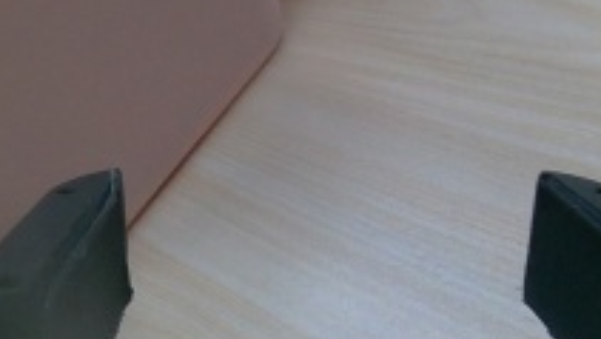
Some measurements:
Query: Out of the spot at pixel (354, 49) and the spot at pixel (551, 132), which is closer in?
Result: the spot at pixel (551, 132)
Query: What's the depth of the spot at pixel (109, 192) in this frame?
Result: 9.0 centimetres
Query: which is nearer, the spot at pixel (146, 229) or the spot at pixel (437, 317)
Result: the spot at pixel (437, 317)
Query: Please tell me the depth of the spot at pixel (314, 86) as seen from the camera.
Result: 22.4 centimetres
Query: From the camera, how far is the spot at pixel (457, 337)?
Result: 16.4 centimetres
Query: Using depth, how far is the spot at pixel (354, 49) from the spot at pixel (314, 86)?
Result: 2.1 centimetres
